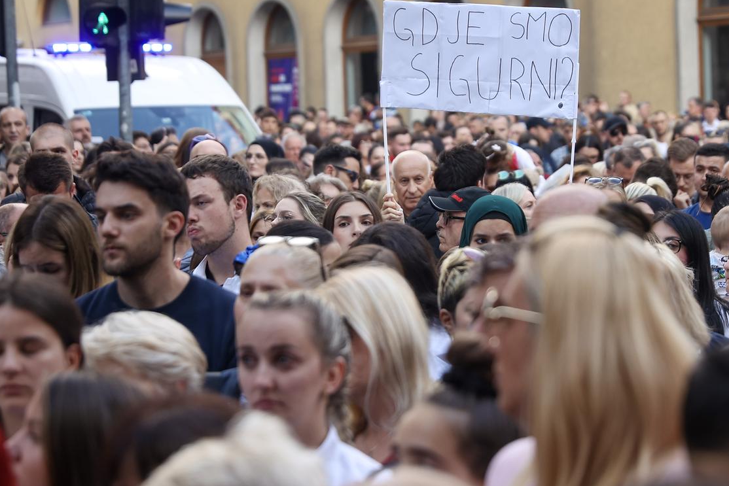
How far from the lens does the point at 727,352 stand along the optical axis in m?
2.74

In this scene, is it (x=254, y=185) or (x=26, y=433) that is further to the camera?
(x=254, y=185)

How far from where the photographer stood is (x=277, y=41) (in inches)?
1304

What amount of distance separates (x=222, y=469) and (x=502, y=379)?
0.76 meters

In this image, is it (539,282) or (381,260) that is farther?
(381,260)

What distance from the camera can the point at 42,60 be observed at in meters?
17.0

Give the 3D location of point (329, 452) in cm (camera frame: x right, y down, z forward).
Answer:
(-9, 57, 415)

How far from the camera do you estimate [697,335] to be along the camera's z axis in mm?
5191

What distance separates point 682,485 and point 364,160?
14.4 metres

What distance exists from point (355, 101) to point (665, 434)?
28.7 meters

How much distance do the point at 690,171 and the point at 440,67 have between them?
3500 mm

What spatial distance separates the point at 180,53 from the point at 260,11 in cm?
282

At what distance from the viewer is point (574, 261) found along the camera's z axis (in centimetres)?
297

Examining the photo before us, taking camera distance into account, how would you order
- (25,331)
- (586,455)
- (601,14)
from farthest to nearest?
(601,14) → (25,331) → (586,455)

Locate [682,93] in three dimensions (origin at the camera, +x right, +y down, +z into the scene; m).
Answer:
(5.20, -2.45, 25.15)

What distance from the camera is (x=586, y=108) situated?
21.6m

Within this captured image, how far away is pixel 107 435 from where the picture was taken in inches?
138

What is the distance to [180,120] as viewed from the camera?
1683 centimetres

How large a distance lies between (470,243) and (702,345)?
2.13 m

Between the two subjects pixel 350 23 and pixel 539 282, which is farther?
pixel 350 23

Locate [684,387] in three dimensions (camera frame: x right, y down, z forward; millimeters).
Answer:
(580, 263, 2794)

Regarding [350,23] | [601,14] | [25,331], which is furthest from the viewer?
[350,23]

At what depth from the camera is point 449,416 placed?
3493 millimetres
